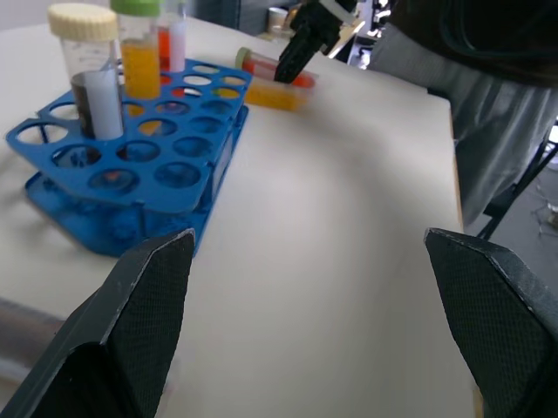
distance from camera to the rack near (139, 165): 21 cm.
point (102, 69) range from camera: 20 cm.
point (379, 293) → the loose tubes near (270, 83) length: 31 cm.
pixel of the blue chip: No blue chip in view.
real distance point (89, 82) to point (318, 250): 18 cm.
